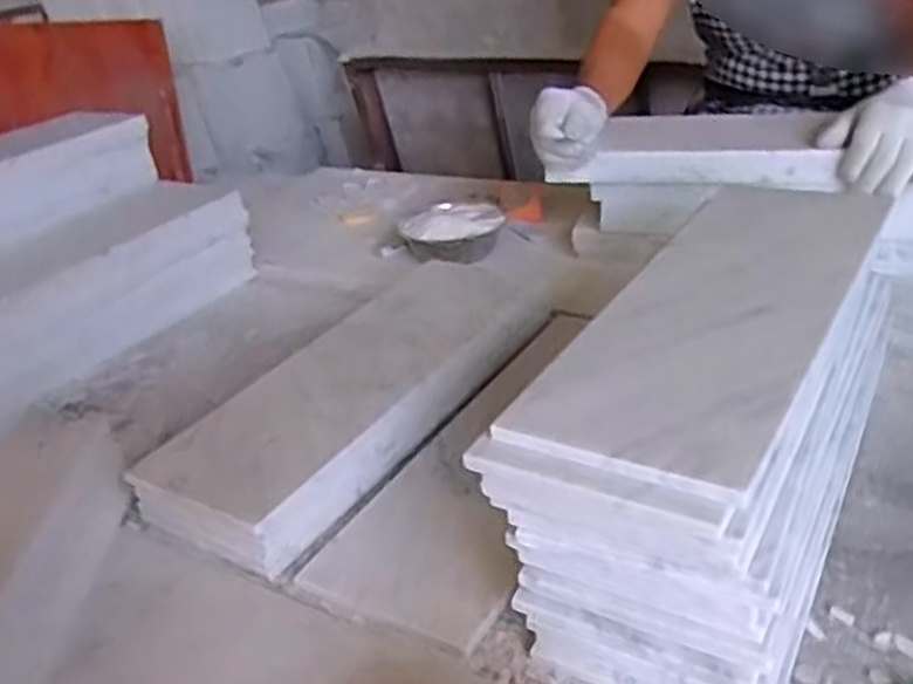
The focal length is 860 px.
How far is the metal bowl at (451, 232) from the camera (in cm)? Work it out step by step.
Endpoints: (398, 225), (504, 225)
Physical size ≈ 14.2 cm
Apparent size = 504 - 398 = 106 px
Distance = focal length * physical size / apparent size = 860 * 14.2 / 106 = 115.2 cm
